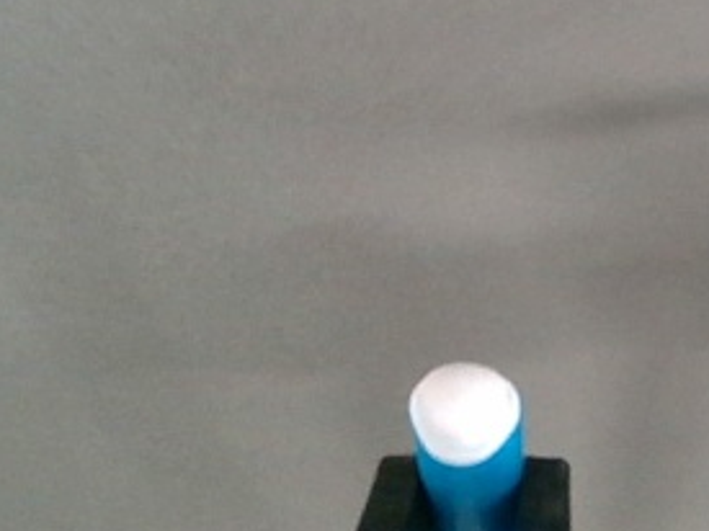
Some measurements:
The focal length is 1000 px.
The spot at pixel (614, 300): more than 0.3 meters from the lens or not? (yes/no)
no
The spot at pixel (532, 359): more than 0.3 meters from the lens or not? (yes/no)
no
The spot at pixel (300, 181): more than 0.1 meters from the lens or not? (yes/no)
yes
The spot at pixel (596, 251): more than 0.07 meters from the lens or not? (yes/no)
yes
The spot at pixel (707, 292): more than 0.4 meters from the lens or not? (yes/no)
no
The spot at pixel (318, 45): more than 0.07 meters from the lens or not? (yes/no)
yes
